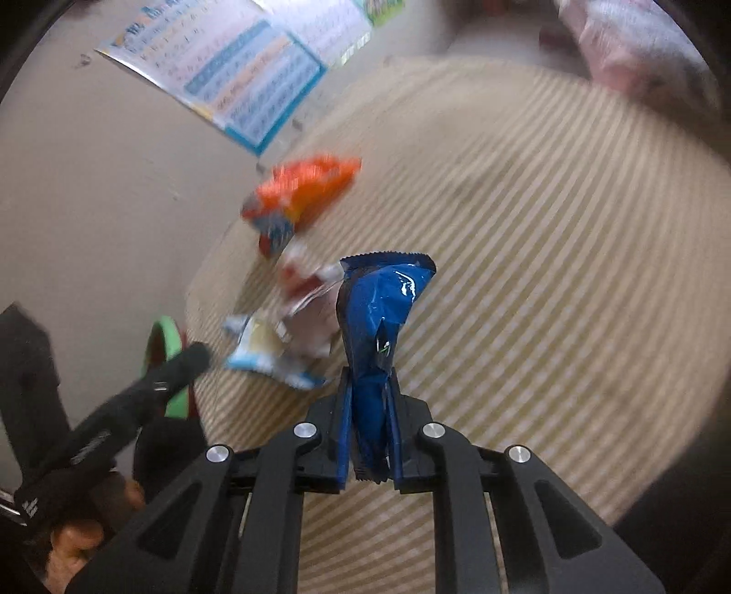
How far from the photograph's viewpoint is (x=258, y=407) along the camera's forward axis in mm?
232

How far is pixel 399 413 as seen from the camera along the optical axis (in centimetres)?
8.4

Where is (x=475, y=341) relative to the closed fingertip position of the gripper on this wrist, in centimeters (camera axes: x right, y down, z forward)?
(6.2, -1.8, 2.3)

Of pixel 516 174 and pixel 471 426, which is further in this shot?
pixel 516 174

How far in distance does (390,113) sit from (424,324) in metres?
0.256

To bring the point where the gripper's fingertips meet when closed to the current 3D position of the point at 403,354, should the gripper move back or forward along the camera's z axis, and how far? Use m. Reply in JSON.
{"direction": "forward", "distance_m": 0.045}

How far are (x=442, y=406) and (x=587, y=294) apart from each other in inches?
4.18

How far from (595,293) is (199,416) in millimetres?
402

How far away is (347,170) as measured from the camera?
0.251 metres

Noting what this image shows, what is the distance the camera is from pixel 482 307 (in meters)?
0.156

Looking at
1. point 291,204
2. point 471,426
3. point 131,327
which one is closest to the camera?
point 471,426

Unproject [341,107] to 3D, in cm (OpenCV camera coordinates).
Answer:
(-3.7, -30.2, 34.1)

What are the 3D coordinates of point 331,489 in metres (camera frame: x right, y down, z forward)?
(-0.009, 0.046, 0.061)

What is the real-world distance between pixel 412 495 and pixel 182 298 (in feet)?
2.124

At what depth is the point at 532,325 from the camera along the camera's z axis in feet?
0.447

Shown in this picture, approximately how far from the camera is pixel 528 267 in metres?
0.146

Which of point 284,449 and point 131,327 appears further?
point 131,327

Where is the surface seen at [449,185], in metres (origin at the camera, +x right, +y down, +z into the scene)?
(0.065, -0.095, 0.195)

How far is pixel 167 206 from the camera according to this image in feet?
1.570

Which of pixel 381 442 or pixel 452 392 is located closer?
pixel 381 442

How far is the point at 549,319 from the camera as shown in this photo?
131 mm

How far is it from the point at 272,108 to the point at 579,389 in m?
0.826

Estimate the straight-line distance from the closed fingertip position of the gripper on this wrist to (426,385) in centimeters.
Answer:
4.7

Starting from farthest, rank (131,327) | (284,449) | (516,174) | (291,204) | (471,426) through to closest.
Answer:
(131,327)
(291,204)
(516,174)
(471,426)
(284,449)

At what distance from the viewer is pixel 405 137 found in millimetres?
240

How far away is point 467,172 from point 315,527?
0.297 metres

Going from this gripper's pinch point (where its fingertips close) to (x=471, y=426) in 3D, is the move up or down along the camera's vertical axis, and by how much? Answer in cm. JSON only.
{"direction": "down", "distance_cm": 2.8}
